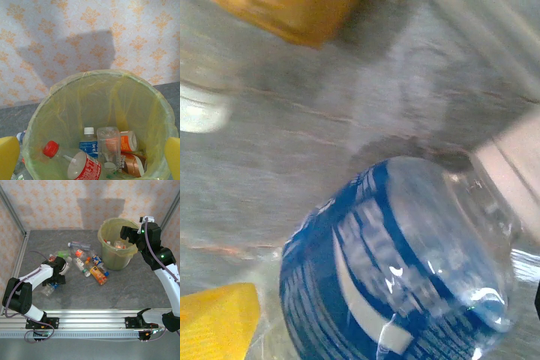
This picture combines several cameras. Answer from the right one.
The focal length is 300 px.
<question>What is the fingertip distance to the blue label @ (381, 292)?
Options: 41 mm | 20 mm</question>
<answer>20 mm</answer>
